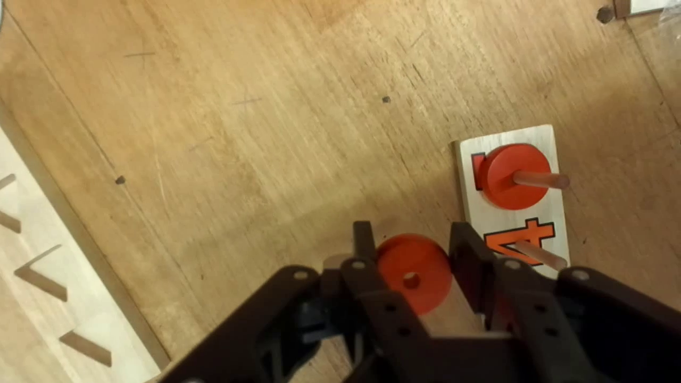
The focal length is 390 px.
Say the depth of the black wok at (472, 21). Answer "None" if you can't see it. None
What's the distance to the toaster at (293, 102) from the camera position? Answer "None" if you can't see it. None
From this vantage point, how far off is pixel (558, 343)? 3.3 inches, roughly.
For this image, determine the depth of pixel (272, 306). Its depth is about 4.1 inches.
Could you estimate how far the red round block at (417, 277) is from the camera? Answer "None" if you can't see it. That's 6.3 inches.
